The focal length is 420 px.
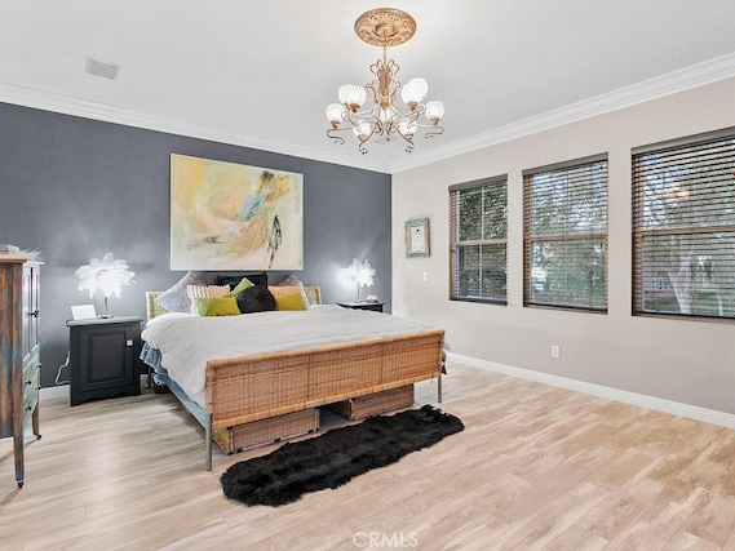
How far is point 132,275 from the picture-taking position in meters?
4.16

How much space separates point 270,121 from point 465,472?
387cm

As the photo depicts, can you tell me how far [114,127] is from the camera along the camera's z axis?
14.1ft

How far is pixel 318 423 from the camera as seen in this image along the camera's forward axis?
311 cm

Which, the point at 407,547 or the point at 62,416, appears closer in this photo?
the point at 407,547

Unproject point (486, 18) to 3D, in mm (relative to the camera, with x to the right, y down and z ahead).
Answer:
(747, -1608, 2619)

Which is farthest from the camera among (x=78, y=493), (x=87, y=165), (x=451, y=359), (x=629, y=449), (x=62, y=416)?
(x=451, y=359)

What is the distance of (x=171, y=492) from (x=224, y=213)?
324cm

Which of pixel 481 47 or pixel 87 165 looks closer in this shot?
pixel 481 47

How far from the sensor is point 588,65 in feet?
10.5

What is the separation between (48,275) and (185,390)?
2318 mm

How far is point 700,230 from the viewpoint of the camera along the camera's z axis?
328 centimetres

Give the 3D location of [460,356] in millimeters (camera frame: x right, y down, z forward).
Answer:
(1182, 1027, 5300)

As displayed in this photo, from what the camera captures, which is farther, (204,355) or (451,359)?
(451,359)

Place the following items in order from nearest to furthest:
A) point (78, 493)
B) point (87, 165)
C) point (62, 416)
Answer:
1. point (78, 493)
2. point (62, 416)
3. point (87, 165)

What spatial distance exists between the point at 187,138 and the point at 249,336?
109 inches

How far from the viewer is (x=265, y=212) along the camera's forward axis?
520 cm

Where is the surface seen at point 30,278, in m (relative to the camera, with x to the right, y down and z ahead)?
(-2.11, 0.02, 2.74)

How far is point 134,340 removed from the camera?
410 cm

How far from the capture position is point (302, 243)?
5.53 m

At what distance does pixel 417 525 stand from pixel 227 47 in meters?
3.23

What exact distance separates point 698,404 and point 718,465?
2.97ft

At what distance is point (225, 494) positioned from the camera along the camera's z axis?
2263mm
